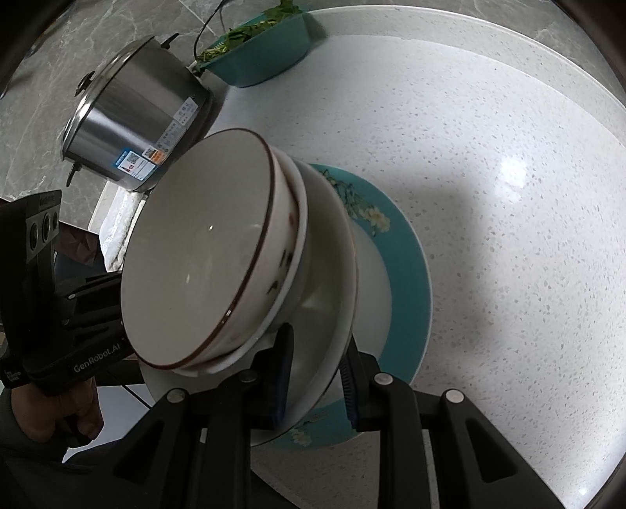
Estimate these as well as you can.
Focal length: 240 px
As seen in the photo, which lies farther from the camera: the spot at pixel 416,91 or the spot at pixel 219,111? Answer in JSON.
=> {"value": "spot at pixel 219,111"}
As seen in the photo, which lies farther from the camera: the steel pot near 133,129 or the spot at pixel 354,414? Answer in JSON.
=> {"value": "steel pot near 133,129"}
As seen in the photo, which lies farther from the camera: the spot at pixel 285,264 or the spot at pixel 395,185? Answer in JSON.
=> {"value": "spot at pixel 395,185"}
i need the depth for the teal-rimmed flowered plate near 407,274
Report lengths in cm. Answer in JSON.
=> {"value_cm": 12.5}
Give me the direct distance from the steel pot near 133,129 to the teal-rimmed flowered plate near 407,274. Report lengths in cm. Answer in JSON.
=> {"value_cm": 35.4}
